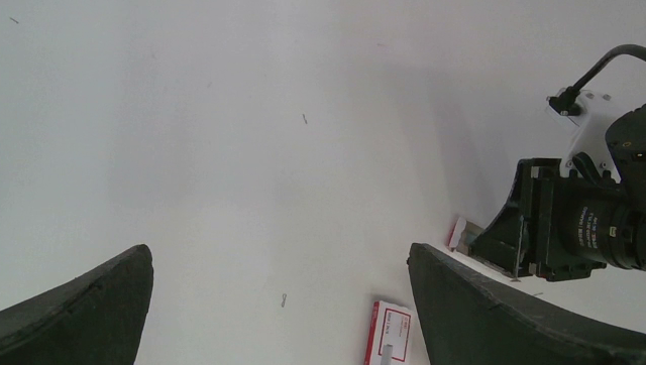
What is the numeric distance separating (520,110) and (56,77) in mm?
538

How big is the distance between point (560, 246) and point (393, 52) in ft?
1.002

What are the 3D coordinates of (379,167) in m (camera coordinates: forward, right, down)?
(0.481, 0.059, -0.015)

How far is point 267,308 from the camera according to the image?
15.48 inches

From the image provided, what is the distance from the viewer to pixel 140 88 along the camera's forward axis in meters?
0.459

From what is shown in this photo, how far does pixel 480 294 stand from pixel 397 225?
1.185 feet

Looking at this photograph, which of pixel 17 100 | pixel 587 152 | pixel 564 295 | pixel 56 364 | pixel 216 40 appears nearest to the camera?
pixel 56 364

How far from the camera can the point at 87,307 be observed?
0.093 meters

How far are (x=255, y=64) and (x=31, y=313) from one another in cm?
45.2

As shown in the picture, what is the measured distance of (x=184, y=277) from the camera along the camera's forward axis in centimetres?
38.7

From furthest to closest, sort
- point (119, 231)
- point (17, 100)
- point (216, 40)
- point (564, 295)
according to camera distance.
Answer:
point (216, 40) > point (564, 295) > point (17, 100) > point (119, 231)

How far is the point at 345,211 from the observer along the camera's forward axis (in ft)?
1.480

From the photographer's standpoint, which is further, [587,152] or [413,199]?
[413,199]

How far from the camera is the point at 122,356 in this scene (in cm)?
11.4

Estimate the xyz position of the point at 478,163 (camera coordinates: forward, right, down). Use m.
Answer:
(0.513, 0.176, -0.021)

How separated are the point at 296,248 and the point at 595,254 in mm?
245

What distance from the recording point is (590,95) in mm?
365

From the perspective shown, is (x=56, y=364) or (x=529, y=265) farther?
(x=529, y=265)

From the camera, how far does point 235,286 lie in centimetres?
39.5

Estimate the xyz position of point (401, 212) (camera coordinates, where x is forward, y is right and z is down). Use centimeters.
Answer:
(46.5, 8.1, 3.2)

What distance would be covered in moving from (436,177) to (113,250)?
342 millimetres

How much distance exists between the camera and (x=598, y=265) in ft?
1.254

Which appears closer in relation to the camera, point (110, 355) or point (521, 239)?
point (110, 355)
